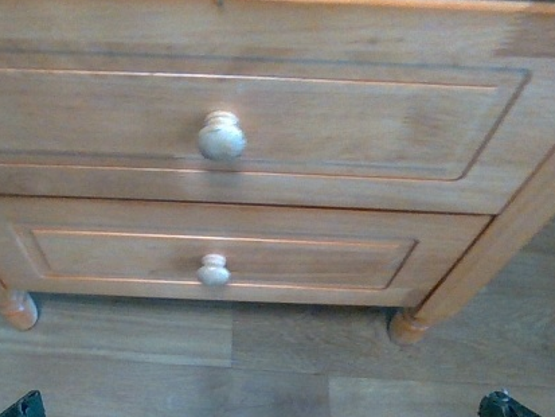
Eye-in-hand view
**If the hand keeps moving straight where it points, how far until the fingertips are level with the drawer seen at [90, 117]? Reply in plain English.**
Measured along the approach axis, the fingertips are short of the drawer seen at [90, 117] by 218 millimetres.

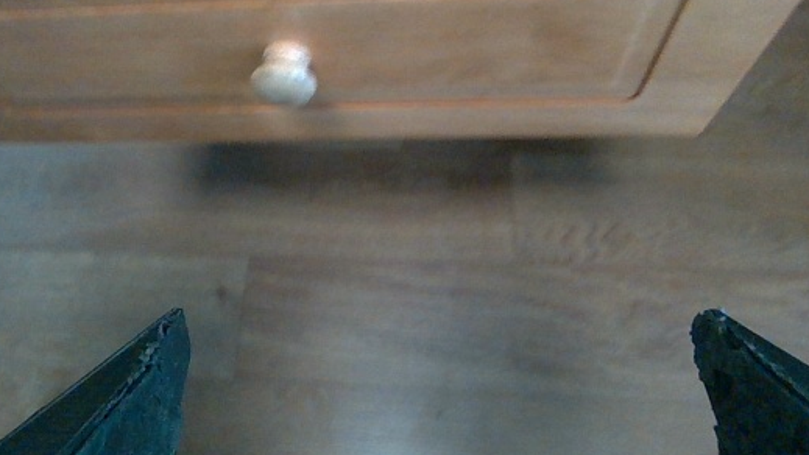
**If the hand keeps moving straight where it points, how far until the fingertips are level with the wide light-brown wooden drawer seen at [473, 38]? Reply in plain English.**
Measured along the approach axis, the fingertips are short of the wide light-brown wooden drawer seen at [473, 38] by 156 millimetres.

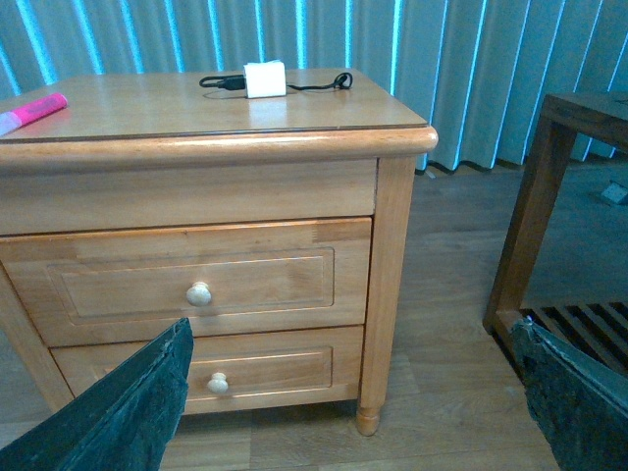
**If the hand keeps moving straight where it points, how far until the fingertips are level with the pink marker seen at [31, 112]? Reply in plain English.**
Measured along the approach axis, the fingertips are short of the pink marker seen at [31, 112] by 315 millimetres.

